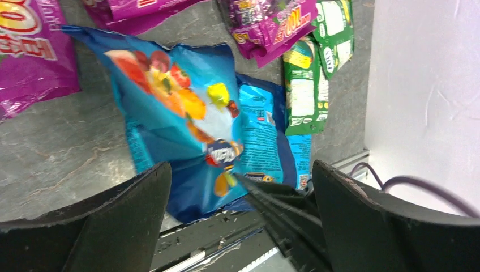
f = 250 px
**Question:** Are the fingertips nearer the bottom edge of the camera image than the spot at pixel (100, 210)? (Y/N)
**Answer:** N.

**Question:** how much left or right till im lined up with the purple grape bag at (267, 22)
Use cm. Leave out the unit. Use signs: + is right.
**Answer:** +3.1

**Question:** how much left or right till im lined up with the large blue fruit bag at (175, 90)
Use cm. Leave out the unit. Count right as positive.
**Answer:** -5.7

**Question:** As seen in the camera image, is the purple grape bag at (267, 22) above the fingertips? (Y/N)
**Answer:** Y.

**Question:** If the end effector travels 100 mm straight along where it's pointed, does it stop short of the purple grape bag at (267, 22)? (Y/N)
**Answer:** Y.

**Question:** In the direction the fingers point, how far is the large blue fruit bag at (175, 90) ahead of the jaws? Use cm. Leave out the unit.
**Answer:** 8.7

